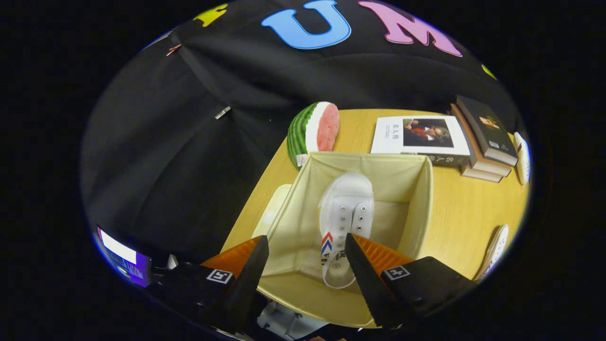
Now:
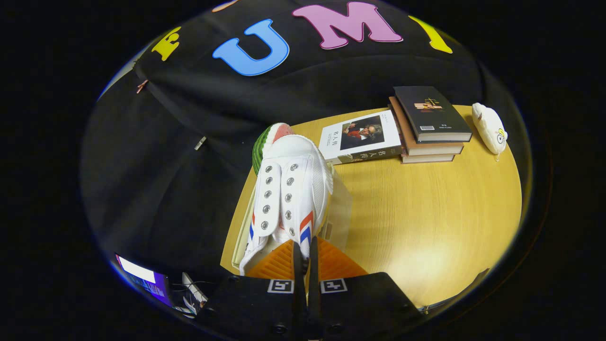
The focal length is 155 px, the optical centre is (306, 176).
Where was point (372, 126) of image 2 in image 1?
[438, 128]
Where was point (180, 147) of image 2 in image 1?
[199, 114]
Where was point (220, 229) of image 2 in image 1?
[225, 213]
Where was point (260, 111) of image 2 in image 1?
[302, 87]
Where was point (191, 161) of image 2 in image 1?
[208, 130]
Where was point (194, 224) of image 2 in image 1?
[197, 203]
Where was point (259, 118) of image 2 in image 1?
[299, 95]
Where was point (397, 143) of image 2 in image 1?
[466, 152]
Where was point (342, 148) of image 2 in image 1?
[405, 144]
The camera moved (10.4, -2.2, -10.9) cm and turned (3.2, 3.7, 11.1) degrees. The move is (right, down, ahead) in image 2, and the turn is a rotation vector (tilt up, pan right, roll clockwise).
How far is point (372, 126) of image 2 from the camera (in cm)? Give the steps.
Same point in image 1: (438, 128)
Lens distortion: too large to triangulate
Depth by eye ~ 43.5 cm
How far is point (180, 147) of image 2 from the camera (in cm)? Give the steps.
Same point in image 1: (199, 114)
Lens distortion: too large to triangulate
Depth by eye ~ 75.0 cm
